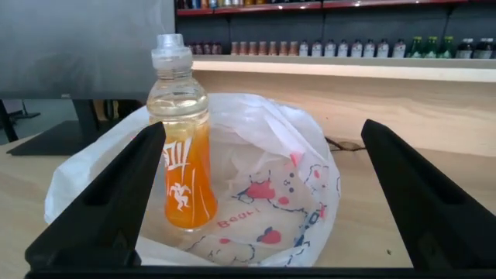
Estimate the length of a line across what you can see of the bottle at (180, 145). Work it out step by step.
Actual size ≈ 22.8 cm
Edges: (171, 34), (188, 230)
Apparent size = √((188 - 171)² + (230 - 34)²) = 197 px
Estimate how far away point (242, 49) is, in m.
1.755
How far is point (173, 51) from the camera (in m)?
0.247
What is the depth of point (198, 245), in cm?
30.9
